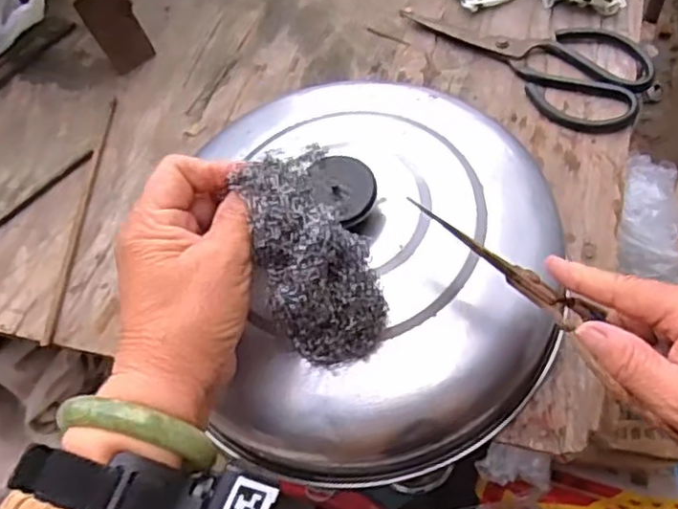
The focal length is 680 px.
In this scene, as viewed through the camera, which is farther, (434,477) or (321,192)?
(434,477)

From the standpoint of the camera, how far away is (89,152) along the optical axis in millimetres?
596

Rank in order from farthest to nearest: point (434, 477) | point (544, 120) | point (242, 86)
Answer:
point (434, 477), point (242, 86), point (544, 120)

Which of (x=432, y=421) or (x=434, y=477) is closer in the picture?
(x=432, y=421)

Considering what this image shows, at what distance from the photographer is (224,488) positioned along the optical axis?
339mm

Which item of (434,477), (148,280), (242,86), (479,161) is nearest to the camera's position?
(148,280)

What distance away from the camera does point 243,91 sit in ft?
1.986

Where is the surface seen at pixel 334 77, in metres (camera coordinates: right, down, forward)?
(-0.002, -0.157, 0.600)

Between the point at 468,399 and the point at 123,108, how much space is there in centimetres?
40.4

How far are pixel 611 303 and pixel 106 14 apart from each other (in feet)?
1.550

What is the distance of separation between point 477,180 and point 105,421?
252 millimetres

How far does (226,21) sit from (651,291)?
0.487m

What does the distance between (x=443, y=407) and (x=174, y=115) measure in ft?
1.190

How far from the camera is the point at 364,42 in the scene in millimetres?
613

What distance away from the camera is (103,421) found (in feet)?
1.038

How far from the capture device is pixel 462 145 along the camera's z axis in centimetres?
44.9

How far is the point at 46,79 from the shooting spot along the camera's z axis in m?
0.654

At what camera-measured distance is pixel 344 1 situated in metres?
0.645

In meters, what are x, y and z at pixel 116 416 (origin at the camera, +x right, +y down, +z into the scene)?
(-0.094, 0.070, 0.316)

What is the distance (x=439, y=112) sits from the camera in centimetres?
46.8

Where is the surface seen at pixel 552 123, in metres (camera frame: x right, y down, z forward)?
(0.176, -0.108, 0.533)

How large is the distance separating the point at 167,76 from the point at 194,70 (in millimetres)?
24

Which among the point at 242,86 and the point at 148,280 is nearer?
the point at 148,280
